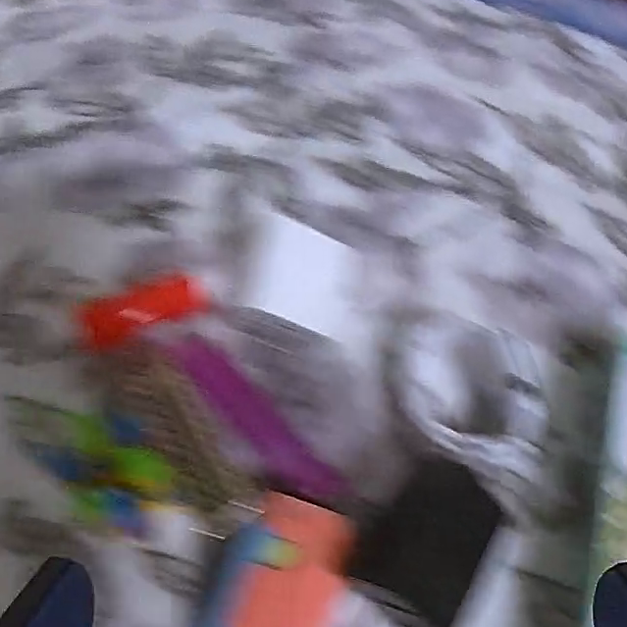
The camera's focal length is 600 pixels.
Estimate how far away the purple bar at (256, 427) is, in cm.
22.8
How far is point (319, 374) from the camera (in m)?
0.239
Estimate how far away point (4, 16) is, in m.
0.329
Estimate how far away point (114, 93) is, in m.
0.296
